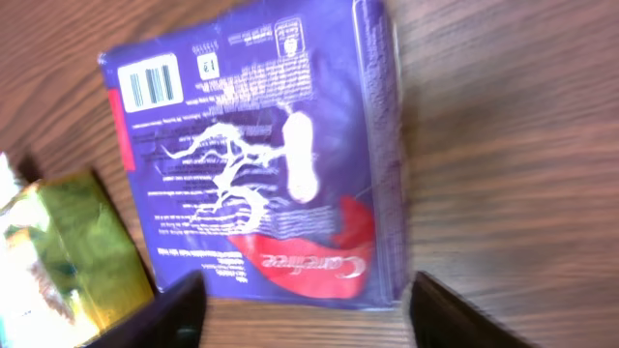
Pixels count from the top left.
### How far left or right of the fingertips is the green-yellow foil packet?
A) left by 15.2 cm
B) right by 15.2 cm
A) left by 15.2 cm

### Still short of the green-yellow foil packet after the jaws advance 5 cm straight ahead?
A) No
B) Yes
B) Yes

